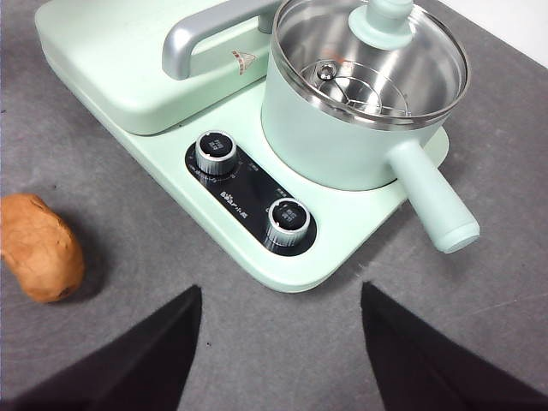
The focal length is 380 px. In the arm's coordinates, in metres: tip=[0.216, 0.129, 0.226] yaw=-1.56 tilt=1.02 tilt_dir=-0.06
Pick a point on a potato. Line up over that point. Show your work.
Potato: pixel (40, 247)
Where the gripper would land: (242, 409)
Error right in the image ≈ -0.155 m
Error up in the image ≈ 0.091 m
Image right, in the arm's axes = (cos(yaw), sin(yaw)) = (cos(-1.56), sin(-1.56)) = (0.011, -1.000)
Image up, in the arm's axes = (-sin(yaw), cos(yaw)) = (1.000, 0.011)
Move = error right × image right + error up × image up = -0.155 × (0.011, -1.000) + 0.091 × (1.000, 0.011) = (0.089, 0.156) m
Goal = tip + move = (0.216, 0.129) + (0.089, 0.156) = (0.305, 0.285) m
Length of the move = √(0.089² + 0.156²) = 0.180 m
Lined up before moving (within 0.02 m)? 0.180 ≥ 0.02, so no
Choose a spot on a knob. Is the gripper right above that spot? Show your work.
Knob: pixel (216, 145)
Where the gripper would land: (242, 409)
Error right in the image ≈ -0.039 m
Error up in the image ≈ 0.176 m
Image right, in the arm's axes = (cos(yaw), sin(yaw)) = (cos(-1.56), sin(-1.56)) = (0.011, -1.000)
Image up, in the arm's axes = (-sin(yaw), cos(yaw)) = (1.000, 0.011)
Move = error right × image right + error up × image up = -0.039 × (0.011, -1.000) + 0.176 × (1.000, 0.011) = (0.176, 0.041) m
Goal = tip + move = (0.216, 0.129) + (0.176, 0.041) = (0.392, 0.170) m
Length of the move = √(0.176² + 0.041²) = 0.181 m
Lined up (within 0.02 m)? 0.181 ≥ 0.02, so no
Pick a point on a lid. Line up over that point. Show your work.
Lid: pixel (406, 86)
Where the gripper would land: (242, 409)
Error right in the image ≈ 0.127 m
Error up in the image ≈ 0.255 m
Image right, in the arm's axes = (cos(yaw), sin(yaw)) = (cos(-1.56), sin(-1.56)) = (0.011, -1.000)
Image up, in the arm's axes = (-sin(yaw), cos(yaw)) = (1.000, 0.011)
Move = error right × image right + error up × image up = 0.127 × (0.011, -1.000) + 0.255 × (1.000, 0.011) = (0.256, -0.124) m
Goal = tip + move = (0.216, 0.129) + (0.256, -0.124) = (0.472, 0.005) m
Length of the move = √(0.256² + (-0.124)²) = 0.284 m
Lined up before moving (within 0.02 m)? 0.284 ≥ 0.02, so no
